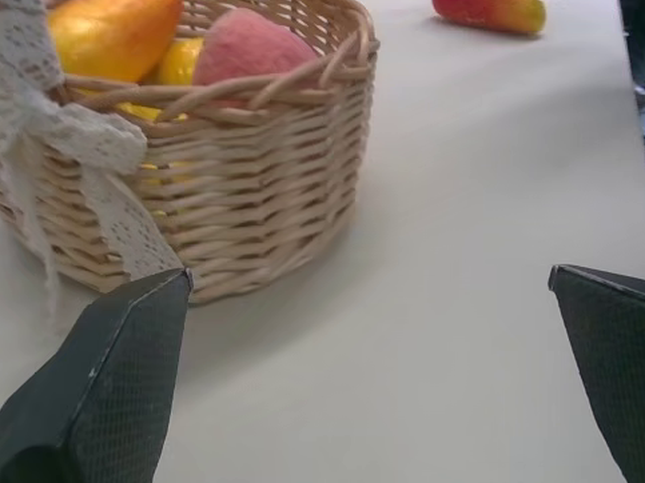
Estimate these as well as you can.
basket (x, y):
<219, 192>
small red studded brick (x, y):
no small red studded brick in this image
